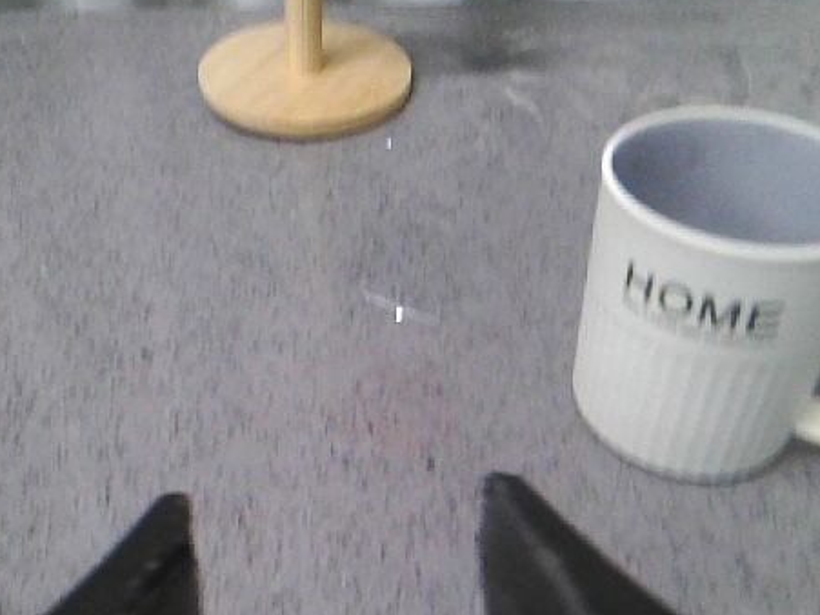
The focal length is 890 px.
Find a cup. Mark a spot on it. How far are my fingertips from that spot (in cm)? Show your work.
Where the fingertips would meet: at (345, 550), depth ≈ 11.7 cm
Cup: at (726, 299), depth ≈ 25.7 cm
Forward = object depth - fingertip depth = 25.7 - 11.7 = 14.0 cm
Right of the fingertips ≈ 11.2 cm
Down from the fingertips ≈ -3.3 cm
Total distance = √(forward² + right² + down²) = √(14.0² + 11.2² + (-3.3)²) = 18.2 cm
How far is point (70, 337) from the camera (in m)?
0.375
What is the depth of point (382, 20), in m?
0.627
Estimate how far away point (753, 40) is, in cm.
57.6
